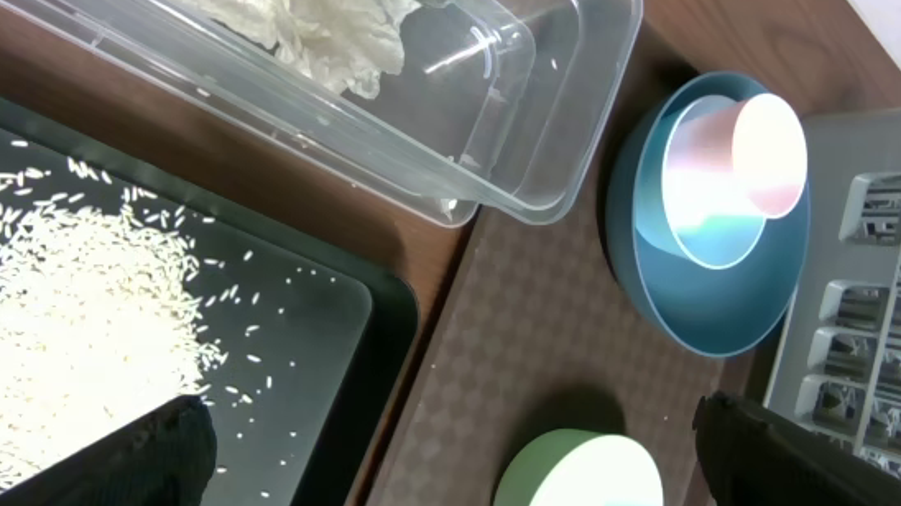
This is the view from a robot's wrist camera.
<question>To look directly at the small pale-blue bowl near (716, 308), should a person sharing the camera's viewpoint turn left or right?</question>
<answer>Right</answer>
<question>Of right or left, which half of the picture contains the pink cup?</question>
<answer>Right</answer>
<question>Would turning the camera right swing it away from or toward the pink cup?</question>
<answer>Toward</answer>
